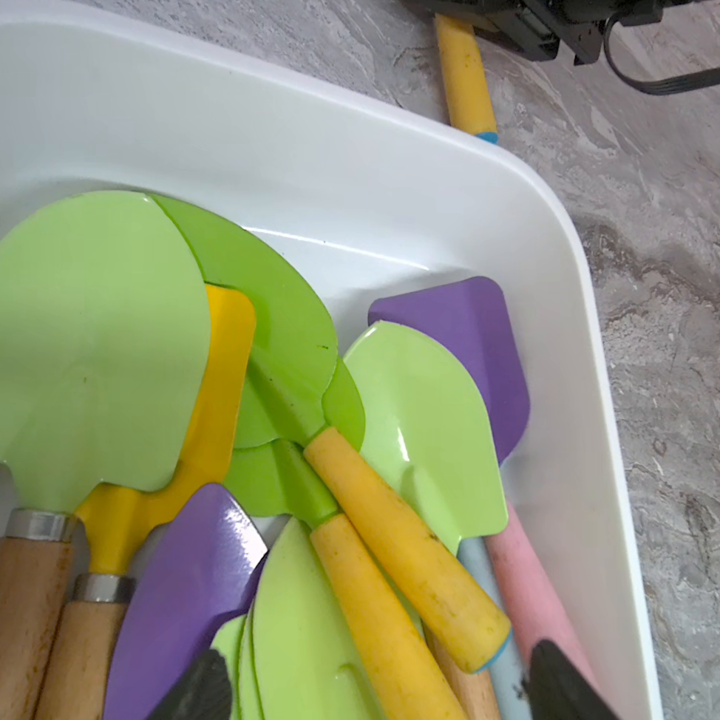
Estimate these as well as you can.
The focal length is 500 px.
### quick one: does the pink handle move right or left to get to the storage box at (19, 102)?
[A] right
[B] left
B

### Can you tell me whether moving the gripper 5.2 centimetres forward would leave its fingertips short of the pink handle?
[A] No
[B] Yes
B

### i'm wondering: would 5 centimetres forward take the fingertips past the storage box at (19, 102)?
[A] No
[B] Yes
A

